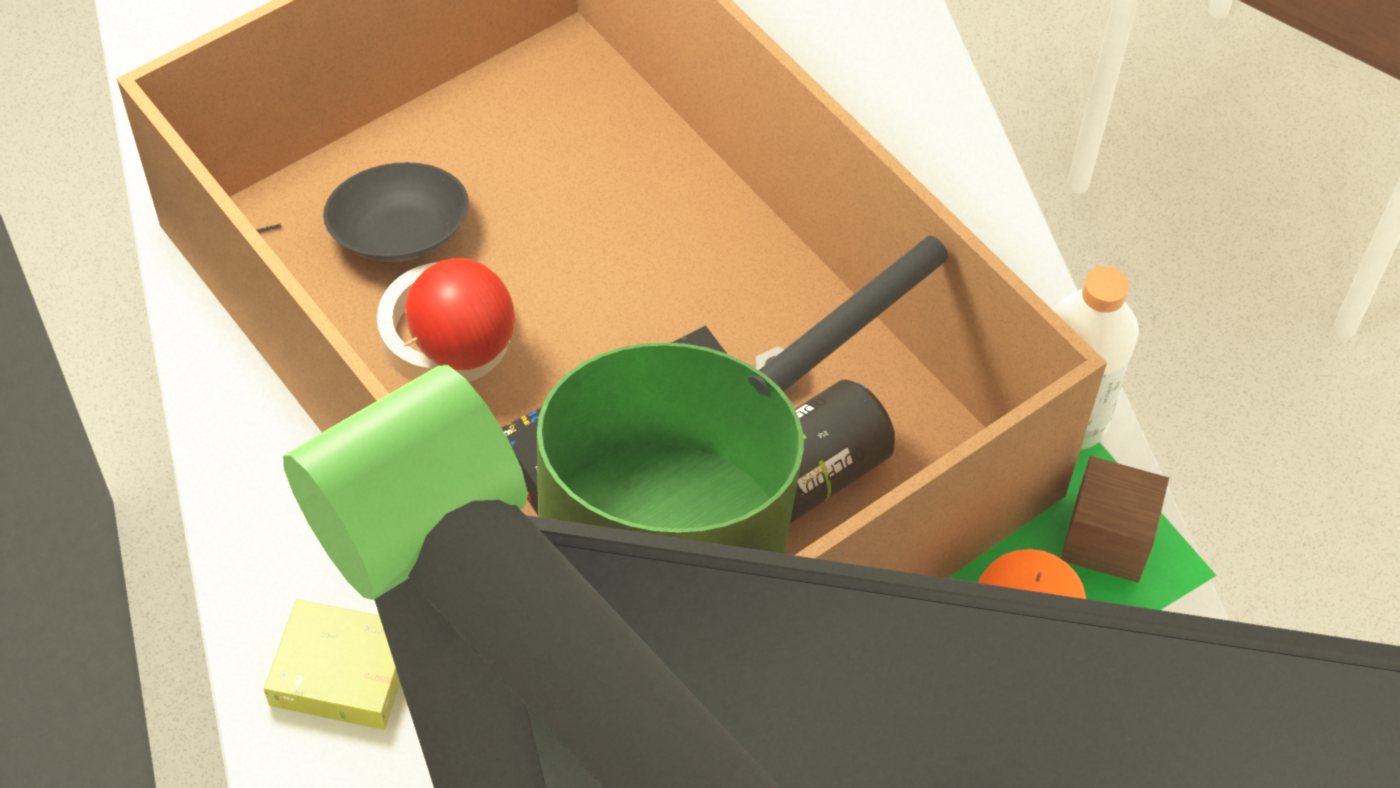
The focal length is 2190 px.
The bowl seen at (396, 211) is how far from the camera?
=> Maybe 1.70m.
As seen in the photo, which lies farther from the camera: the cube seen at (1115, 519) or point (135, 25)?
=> The more distant is point (135, 25).
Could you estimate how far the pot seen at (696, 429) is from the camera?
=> 1.50m or so.
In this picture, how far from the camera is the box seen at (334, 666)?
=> I'd estimate 1.46m.
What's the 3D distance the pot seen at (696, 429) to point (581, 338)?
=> approx 0.18m
